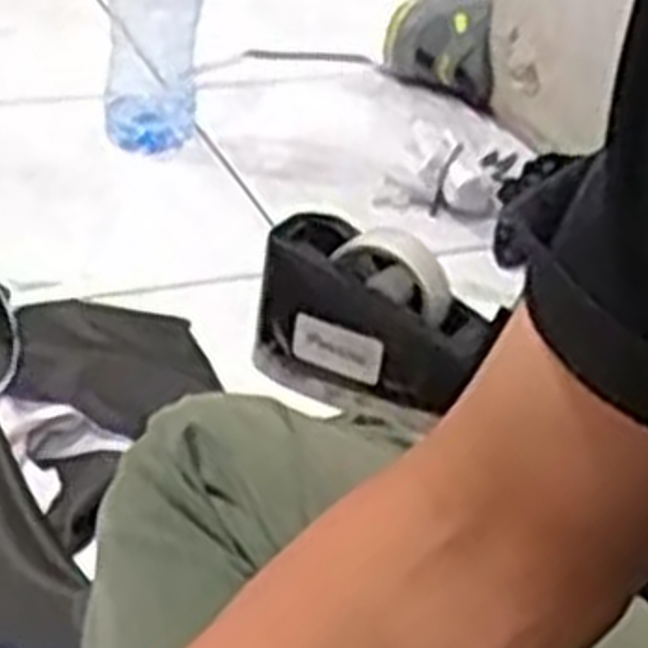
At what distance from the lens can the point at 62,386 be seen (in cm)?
92.5

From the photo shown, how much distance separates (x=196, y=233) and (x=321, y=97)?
311 millimetres

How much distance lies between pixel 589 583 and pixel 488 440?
0.055 m

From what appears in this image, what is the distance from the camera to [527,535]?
0.432 m

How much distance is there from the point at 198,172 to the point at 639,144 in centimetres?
93.1

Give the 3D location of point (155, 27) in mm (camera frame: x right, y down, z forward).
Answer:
(-147, -259, 1272)

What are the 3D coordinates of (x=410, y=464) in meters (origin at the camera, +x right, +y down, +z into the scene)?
(0.027, 0.044, 0.457)

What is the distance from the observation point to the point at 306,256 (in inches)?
38.01

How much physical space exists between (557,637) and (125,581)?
261mm

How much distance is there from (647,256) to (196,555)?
319 mm

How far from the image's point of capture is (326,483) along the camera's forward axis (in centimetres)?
68.1

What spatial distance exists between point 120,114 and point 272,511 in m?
0.722

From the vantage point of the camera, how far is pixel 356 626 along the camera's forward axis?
446 mm

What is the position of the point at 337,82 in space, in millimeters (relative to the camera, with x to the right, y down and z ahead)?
(13, -236, 1439)

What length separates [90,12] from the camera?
1.611m

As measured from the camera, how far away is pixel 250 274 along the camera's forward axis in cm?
110.5

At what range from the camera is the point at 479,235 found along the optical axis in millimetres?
1191

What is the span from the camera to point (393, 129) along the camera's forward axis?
1366mm
